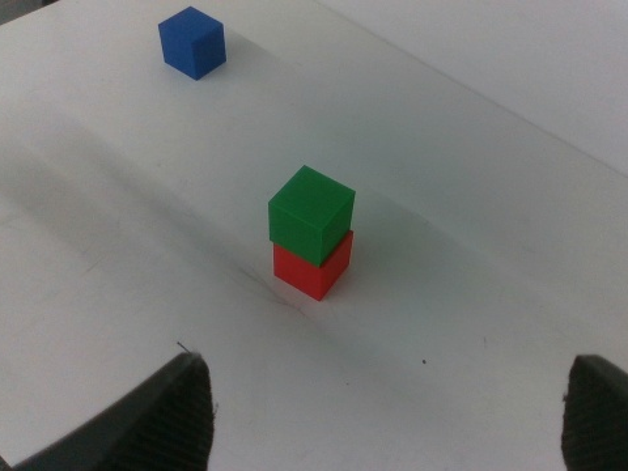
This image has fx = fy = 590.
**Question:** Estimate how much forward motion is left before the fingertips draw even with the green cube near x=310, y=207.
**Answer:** 33.1 cm

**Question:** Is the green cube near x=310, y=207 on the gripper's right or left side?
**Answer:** Left

